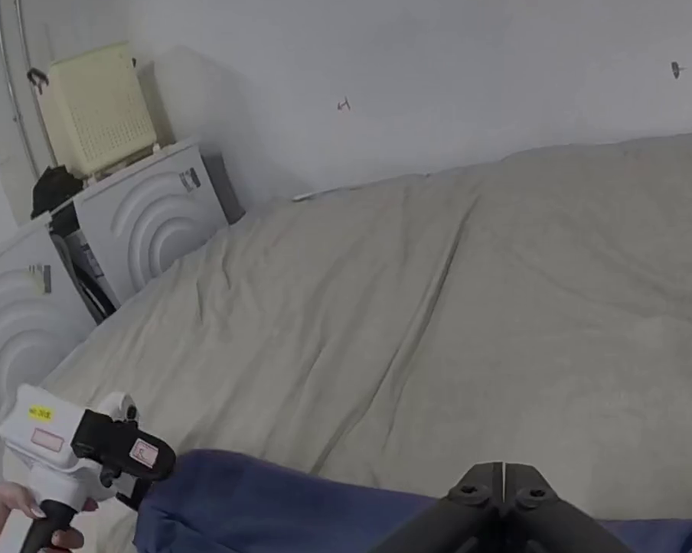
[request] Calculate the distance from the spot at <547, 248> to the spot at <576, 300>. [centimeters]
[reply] 14.3
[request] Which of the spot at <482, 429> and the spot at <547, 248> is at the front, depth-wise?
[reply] spot at <482, 429>
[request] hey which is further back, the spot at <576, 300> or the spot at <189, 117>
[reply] spot at <189, 117>
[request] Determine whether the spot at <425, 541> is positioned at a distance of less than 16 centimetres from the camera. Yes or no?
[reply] Yes
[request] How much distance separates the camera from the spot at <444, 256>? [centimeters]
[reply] 65.0
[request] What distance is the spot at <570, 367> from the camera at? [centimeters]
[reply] 35.5
